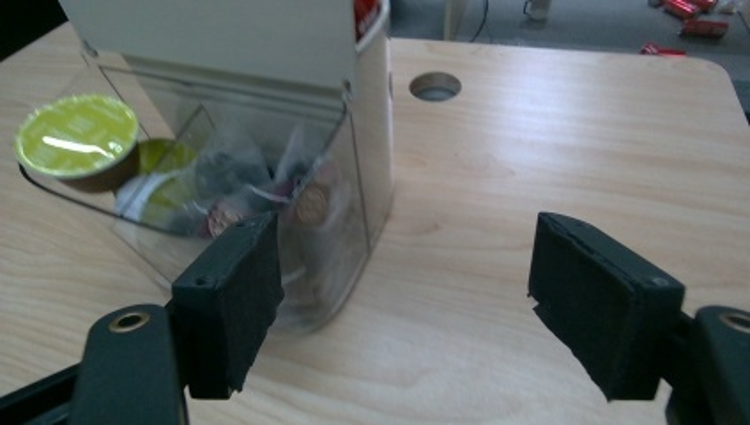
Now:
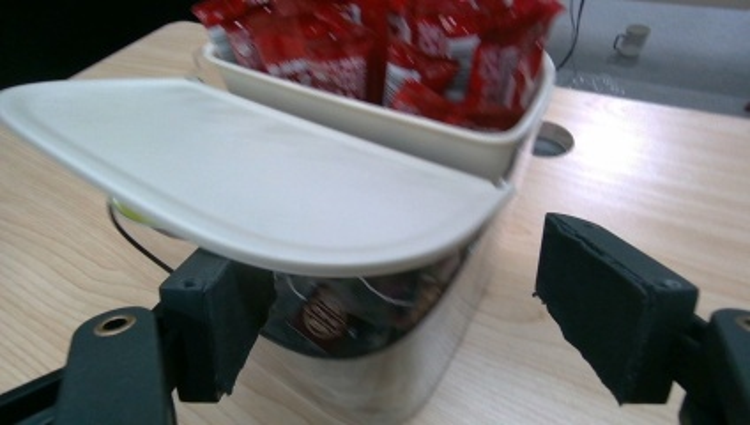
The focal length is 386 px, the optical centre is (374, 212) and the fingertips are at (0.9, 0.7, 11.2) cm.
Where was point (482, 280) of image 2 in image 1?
[380, 204]
